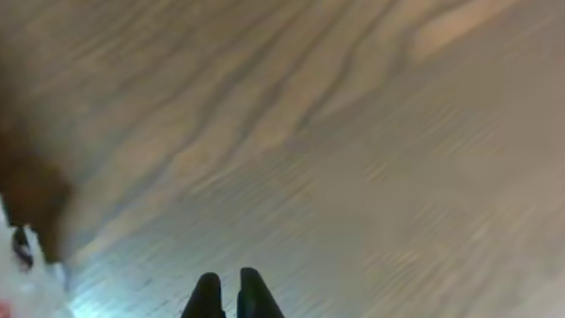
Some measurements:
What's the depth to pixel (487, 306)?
Pixel (487, 306) sits about 33.3 cm away.
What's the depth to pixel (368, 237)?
Pixel (368, 237) sits about 29.2 cm away.
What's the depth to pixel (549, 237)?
Pixel (549, 237) sits about 34.5 cm away.
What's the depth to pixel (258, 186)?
Pixel (258, 186) sits about 26.2 cm away.
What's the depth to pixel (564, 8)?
Pixel (564, 8) sits about 32.5 cm away.
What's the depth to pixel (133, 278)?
Pixel (133, 278) sits about 24.3 cm away.
